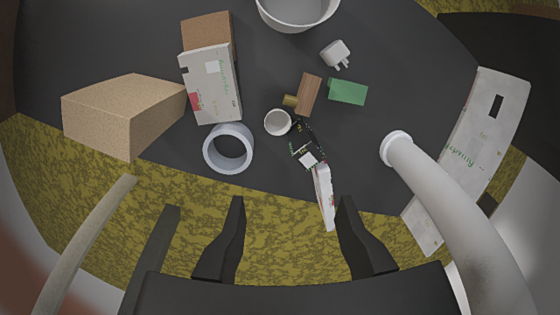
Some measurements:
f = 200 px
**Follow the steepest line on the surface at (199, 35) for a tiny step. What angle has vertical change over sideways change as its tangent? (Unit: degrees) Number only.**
0

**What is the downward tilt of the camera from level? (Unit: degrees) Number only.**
61

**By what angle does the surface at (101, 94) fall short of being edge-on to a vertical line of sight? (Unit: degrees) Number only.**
0

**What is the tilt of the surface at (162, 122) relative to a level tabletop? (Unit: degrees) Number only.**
90

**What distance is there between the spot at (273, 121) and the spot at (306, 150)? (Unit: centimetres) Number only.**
11.9

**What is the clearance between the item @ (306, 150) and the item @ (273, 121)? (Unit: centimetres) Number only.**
0.6

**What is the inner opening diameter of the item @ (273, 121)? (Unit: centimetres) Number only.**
4.6

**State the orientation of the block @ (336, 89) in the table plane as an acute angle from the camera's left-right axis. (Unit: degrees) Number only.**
8

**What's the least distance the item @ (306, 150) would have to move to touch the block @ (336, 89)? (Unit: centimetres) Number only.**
6.3

